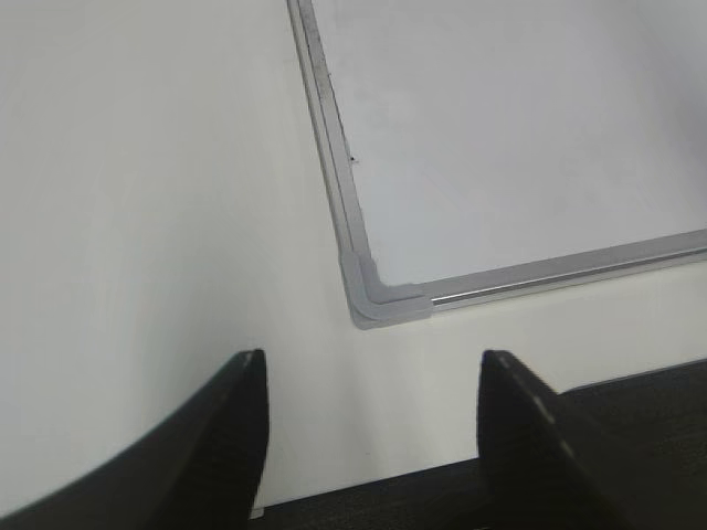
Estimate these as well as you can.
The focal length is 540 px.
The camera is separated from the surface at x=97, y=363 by 332 millimetres.
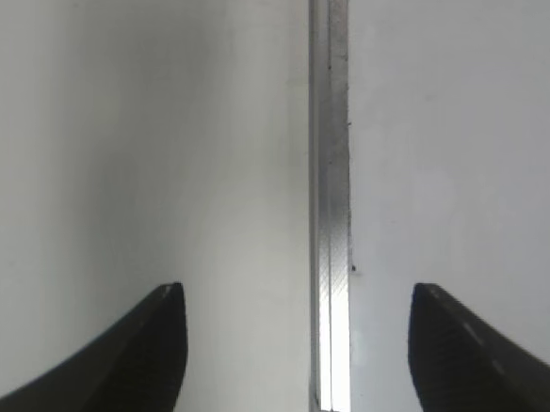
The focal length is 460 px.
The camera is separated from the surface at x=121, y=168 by 259 millimetres.
